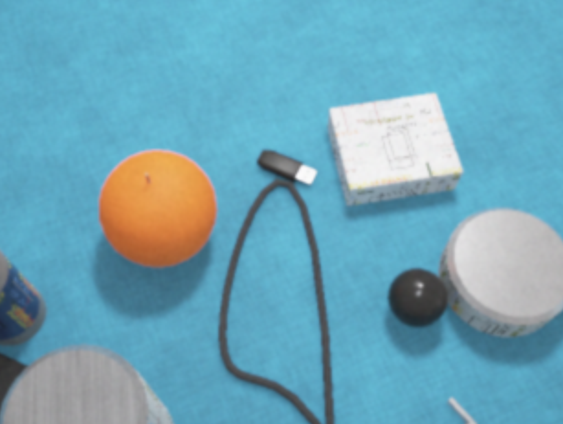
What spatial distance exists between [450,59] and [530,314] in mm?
240

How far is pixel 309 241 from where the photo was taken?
0.479 metres

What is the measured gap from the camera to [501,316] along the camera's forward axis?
42.4 cm

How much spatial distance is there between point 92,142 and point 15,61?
11.2 cm

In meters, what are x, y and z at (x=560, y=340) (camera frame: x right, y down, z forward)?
(0.190, 0.088, 0.452)

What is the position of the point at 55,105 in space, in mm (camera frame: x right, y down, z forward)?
(-185, -87, 539)

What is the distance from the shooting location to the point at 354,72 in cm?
55.5

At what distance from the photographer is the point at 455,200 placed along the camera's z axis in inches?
19.69

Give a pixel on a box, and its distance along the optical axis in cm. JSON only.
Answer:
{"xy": [393, 149], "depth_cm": 48.9}

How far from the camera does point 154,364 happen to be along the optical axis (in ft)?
1.451

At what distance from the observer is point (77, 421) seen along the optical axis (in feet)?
1.047

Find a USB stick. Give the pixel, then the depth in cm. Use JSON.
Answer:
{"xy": [285, 167], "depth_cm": 50.2}

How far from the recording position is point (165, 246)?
0.424 meters

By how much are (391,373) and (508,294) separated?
92 mm

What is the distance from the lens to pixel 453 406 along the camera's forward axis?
427 mm
